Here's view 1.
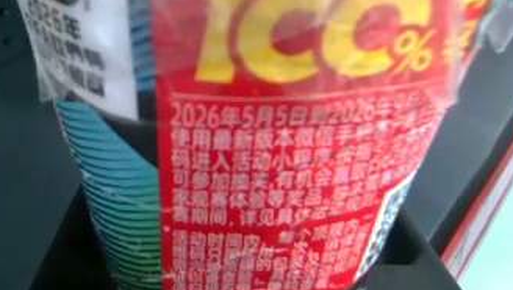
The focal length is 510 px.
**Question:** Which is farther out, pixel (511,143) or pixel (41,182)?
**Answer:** Pixel (511,143)

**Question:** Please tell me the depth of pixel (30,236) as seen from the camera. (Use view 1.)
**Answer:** Approximately 26.7 cm

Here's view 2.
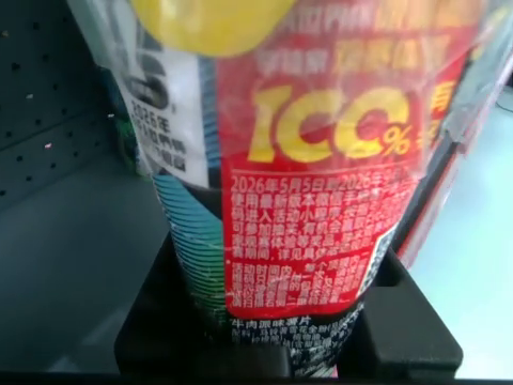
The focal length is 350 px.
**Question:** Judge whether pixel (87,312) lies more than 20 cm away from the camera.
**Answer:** Yes

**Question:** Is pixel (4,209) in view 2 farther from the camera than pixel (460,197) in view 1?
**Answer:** No

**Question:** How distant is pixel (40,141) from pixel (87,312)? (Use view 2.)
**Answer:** Approximately 15.9 cm

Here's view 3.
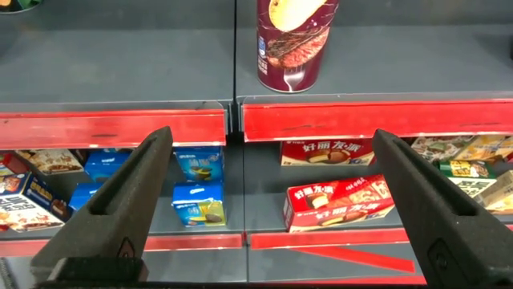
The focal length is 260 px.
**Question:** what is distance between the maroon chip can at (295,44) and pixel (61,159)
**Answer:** Approximately 63.4 cm

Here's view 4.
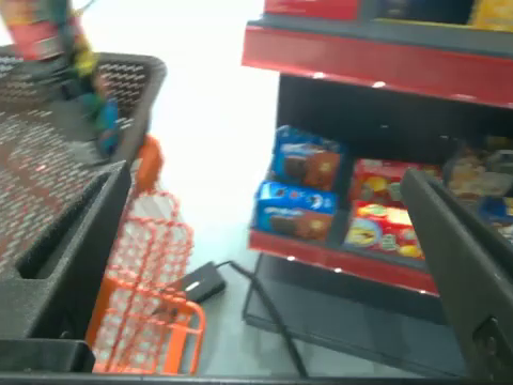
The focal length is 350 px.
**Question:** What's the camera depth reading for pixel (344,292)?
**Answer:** Approximately 96.7 cm

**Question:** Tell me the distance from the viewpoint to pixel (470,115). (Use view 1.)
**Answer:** Approximately 41.9 cm

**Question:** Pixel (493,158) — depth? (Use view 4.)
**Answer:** Approximately 59.7 cm

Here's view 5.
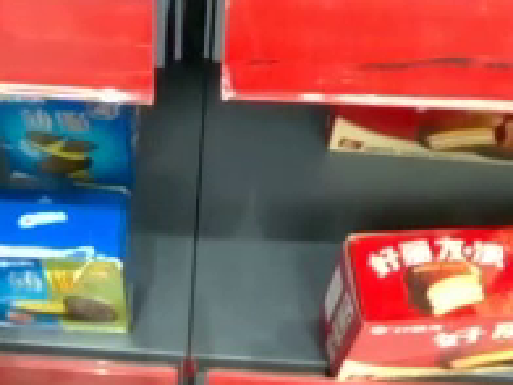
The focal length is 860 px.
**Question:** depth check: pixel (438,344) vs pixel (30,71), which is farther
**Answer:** Pixel (438,344)

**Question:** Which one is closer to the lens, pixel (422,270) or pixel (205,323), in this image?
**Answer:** Pixel (422,270)

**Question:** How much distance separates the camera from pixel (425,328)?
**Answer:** Approximately 49.7 cm

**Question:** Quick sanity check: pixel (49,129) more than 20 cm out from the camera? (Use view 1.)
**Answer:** Yes

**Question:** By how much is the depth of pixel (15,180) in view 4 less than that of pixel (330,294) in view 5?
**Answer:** 17.6 cm

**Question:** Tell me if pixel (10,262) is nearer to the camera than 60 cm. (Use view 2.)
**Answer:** Yes

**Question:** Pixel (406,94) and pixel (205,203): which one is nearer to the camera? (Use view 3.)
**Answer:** Pixel (406,94)

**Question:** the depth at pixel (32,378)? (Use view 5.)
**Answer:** Approximately 57.2 cm

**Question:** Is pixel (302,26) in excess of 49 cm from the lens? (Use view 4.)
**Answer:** No

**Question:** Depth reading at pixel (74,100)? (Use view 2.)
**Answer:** Approximately 31.3 cm

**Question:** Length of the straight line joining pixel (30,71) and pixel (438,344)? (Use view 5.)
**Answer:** Approximately 34.5 cm

